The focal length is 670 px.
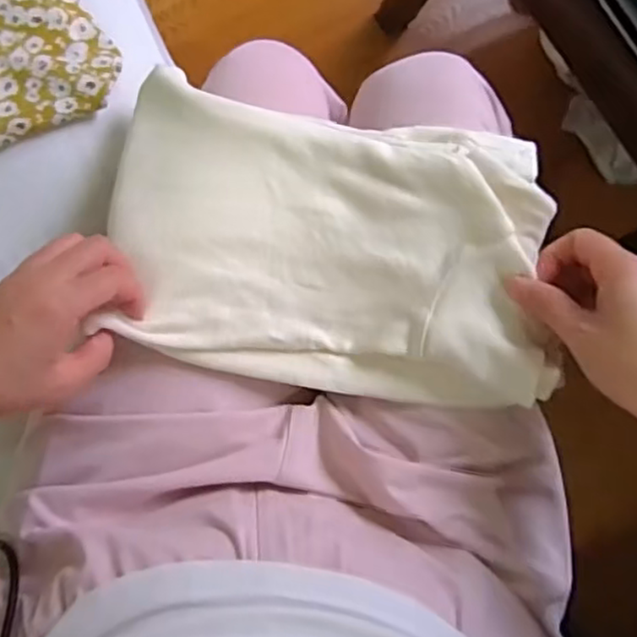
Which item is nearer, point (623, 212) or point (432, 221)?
point (432, 221)

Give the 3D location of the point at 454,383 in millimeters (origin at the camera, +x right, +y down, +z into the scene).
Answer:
(75, 33, 429)

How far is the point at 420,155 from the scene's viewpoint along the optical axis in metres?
0.418

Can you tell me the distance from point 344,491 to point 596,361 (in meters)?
0.163

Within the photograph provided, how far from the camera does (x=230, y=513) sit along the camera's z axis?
393 millimetres

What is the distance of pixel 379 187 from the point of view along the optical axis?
1.388 feet

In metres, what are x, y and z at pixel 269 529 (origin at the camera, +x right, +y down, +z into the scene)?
(-0.030, 0.108, 0.388)

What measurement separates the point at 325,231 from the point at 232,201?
6.2cm

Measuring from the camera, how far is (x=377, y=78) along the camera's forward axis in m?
0.501

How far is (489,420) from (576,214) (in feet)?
2.189

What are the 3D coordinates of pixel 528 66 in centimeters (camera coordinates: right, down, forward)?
(29.8, -37.2, 98.8)

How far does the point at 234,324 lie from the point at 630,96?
0.442 metres

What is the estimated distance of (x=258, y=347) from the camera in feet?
1.401

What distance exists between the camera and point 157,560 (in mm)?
365

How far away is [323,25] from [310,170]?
2.197 feet

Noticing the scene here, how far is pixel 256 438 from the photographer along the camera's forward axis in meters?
0.425

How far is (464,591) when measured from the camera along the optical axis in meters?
0.401

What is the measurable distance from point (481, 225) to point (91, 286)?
0.757 feet

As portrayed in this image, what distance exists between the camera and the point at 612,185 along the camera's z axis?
98.5 cm
